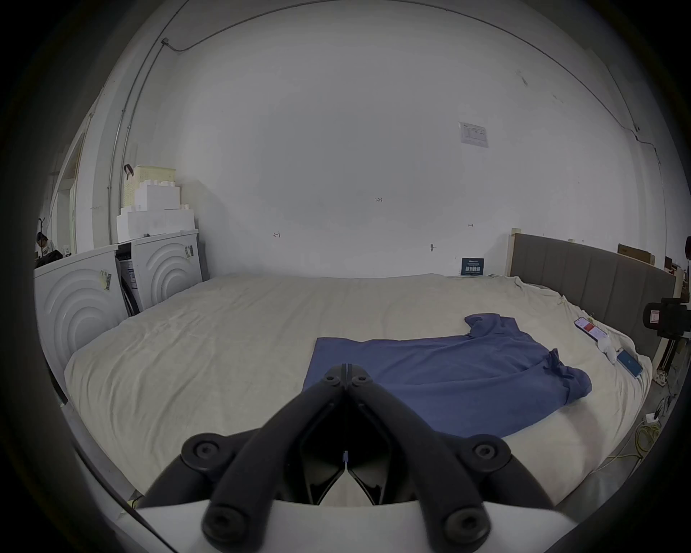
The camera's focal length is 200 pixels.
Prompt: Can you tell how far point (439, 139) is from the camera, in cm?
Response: 100.7

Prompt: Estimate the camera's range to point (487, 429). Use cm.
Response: 23.1

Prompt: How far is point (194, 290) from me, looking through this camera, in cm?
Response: 91.9

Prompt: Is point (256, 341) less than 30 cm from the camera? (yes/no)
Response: No.

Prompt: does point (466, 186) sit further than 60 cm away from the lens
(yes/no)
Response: Yes.

